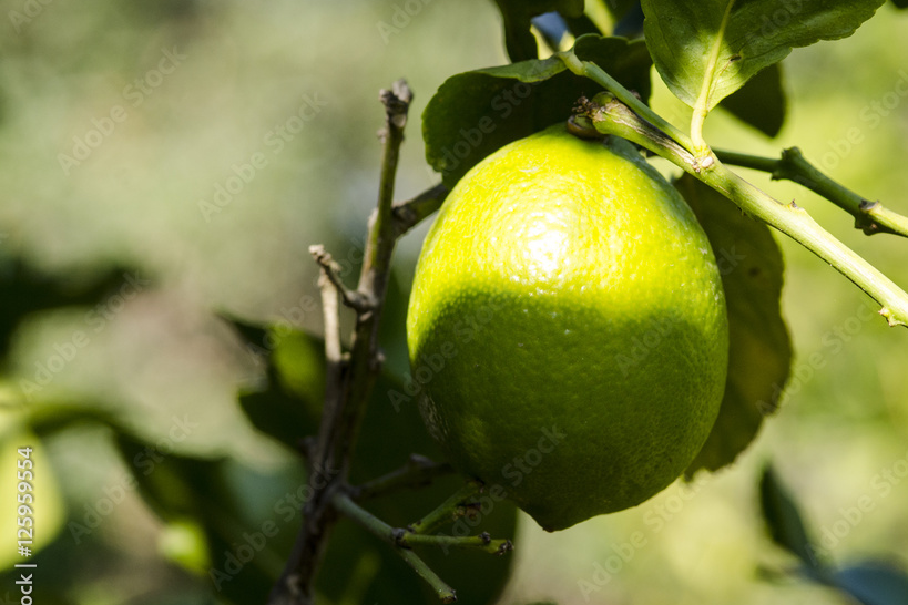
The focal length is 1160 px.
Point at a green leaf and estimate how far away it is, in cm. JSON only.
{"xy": [744, 322], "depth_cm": 29.8}
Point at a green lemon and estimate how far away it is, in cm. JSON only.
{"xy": [568, 328], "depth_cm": 22.9}
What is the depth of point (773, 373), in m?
0.296
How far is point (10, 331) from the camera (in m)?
0.413
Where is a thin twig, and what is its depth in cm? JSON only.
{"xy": [868, 209], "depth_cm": 23.1}
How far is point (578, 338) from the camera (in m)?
0.229
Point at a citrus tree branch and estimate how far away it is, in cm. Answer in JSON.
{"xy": [810, 242], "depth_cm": 20.8}
